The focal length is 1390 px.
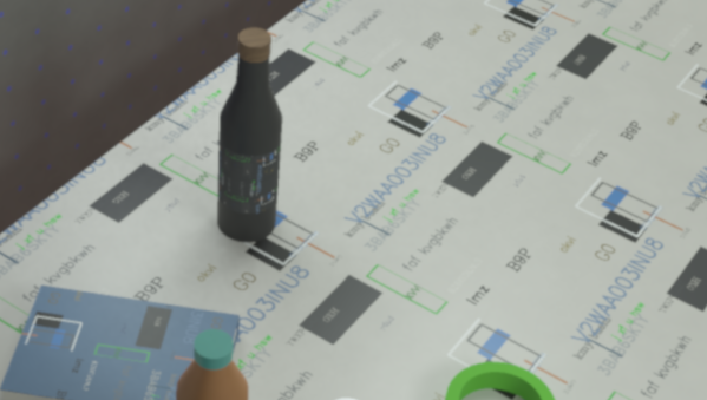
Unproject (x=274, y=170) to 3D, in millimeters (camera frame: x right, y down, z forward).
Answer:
(-77, -29, 1344)

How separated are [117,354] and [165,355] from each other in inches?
1.70

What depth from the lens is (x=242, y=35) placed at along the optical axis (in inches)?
49.48

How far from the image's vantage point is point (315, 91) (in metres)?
1.579

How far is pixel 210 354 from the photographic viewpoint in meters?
1.045

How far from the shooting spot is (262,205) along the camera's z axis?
1.363m

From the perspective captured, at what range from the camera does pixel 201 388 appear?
3.485 ft

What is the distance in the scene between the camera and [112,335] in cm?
125.4

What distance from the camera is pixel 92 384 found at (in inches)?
47.68

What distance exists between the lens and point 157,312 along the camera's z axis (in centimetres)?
128.0

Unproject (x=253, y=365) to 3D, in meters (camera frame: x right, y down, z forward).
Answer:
(-0.092, 0.152, 1.274)

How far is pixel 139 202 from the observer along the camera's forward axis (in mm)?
1420

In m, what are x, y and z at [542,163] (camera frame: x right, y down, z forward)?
(0.206, -0.040, 1.521)
